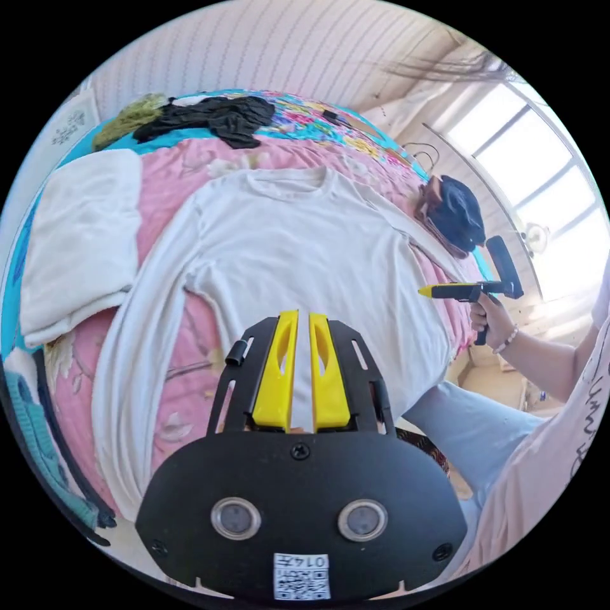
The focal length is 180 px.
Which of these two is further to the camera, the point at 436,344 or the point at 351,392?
the point at 436,344

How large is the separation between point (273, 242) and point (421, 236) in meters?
0.52

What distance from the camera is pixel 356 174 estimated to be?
48.7 cm

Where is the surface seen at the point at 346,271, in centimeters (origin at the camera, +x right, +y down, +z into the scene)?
(7.8, -8.2, 35.2)

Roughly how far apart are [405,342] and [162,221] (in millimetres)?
546

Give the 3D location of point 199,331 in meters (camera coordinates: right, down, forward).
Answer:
(-0.152, 0.027, 0.224)

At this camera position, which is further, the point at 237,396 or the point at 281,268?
the point at 281,268

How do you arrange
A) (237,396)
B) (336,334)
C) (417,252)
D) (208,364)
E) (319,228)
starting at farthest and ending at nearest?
(417,252) > (319,228) > (208,364) > (336,334) > (237,396)

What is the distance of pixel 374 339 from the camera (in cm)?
31.8

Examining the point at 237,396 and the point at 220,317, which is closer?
the point at 237,396

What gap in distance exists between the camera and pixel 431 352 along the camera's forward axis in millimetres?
373

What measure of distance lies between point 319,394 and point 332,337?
0.04 m

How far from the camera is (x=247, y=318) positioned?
25.4 cm

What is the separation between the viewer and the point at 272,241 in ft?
1.04

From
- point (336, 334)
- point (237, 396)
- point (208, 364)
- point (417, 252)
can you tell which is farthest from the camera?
point (417, 252)

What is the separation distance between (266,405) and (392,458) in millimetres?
50

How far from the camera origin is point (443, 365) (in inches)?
15.39

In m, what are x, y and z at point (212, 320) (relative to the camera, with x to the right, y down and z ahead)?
(-0.136, 0.012, 0.235)

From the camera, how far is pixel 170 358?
0.654 feet

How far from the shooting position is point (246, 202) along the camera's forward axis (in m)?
0.32

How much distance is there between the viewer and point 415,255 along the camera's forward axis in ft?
1.48

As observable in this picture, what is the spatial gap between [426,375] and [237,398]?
0.44m

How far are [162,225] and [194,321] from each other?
0.20 metres
